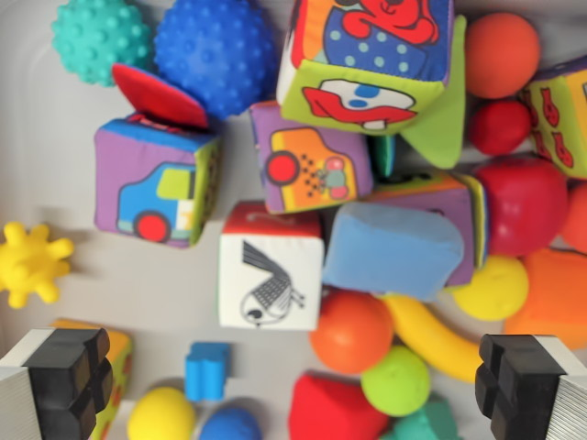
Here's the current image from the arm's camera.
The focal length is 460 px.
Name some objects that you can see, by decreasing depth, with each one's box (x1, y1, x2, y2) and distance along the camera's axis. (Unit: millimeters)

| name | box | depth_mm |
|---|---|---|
| red block | [289, 374, 388, 440] | 433 |
| yellow ball | [127, 387, 196, 440] | 427 |
| small blue block | [185, 343, 229, 402] | 422 |
| yellow toy banana | [382, 295, 482, 383] | 421 |
| lime green ball | [361, 346, 430, 417] | 408 |
| yellow spiky toy | [0, 222, 74, 309] | 398 |
| orange ball | [309, 290, 393, 374] | 382 |
| yellow ball | [453, 256, 529, 321] | 382 |
| white cube with bird | [218, 202, 324, 331] | 353 |
| teal spiky ball | [52, 0, 152, 86] | 334 |
| orange ball | [465, 13, 541, 99] | 331 |
| purple cube with truck | [95, 65, 219, 248] | 327 |
| blue spiky ball | [155, 0, 278, 119] | 311 |
| light blue block | [323, 203, 464, 301] | 276 |

